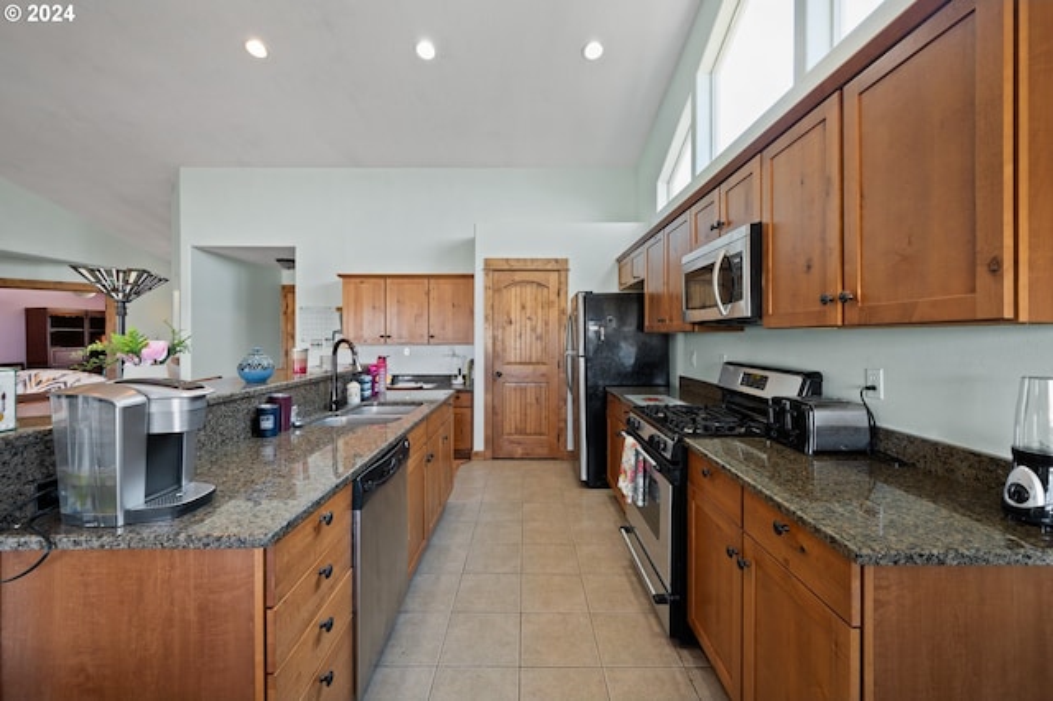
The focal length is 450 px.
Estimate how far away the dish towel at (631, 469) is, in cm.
241.8
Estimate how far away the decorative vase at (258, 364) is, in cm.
222.1
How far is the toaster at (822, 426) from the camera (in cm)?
163.8
